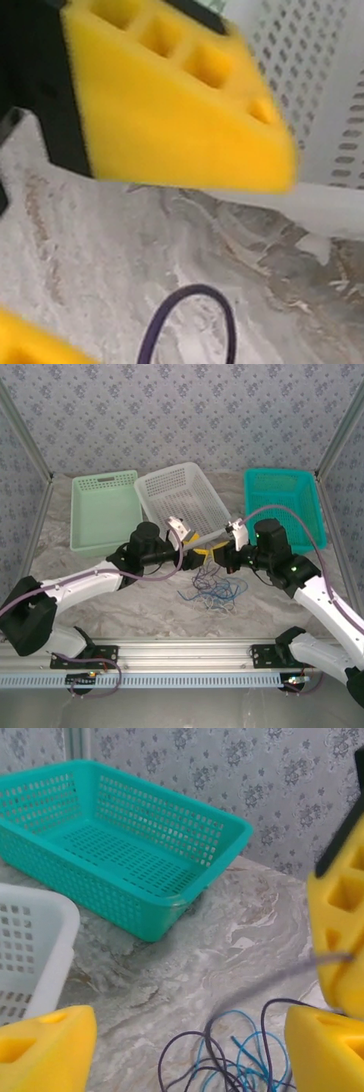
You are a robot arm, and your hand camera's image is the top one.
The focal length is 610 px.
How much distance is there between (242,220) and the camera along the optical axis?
1.244ft

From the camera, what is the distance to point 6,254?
1.402 feet

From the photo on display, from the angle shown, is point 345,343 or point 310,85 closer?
point 345,343

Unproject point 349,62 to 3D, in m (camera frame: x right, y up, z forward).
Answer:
(0.104, 0.075, 0.400)

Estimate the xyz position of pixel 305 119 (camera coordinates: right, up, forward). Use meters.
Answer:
(0.071, 0.036, 0.365)

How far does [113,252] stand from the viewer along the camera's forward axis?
397mm

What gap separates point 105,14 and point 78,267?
28.0cm

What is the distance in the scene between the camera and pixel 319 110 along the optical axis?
376 mm

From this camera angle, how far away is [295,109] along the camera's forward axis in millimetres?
357

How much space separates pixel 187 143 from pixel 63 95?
0.113 feet

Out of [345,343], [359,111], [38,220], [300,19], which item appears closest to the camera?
[345,343]

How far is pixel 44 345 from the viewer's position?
0.315 ft

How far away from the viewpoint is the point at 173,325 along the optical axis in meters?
0.356

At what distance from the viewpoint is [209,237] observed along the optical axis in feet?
1.246

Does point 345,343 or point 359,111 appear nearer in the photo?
point 345,343

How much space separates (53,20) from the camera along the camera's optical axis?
0.450 feet

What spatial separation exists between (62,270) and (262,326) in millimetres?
142

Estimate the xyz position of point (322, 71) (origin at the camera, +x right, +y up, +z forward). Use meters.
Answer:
(0.084, 0.066, 0.381)

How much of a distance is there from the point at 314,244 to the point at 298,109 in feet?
0.254

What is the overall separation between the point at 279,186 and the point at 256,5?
206 mm

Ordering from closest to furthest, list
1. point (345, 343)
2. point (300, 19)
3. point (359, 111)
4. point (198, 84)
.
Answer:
point (198, 84), point (345, 343), point (300, 19), point (359, 111)

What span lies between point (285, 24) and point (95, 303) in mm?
200

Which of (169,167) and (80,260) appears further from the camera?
(80,260)
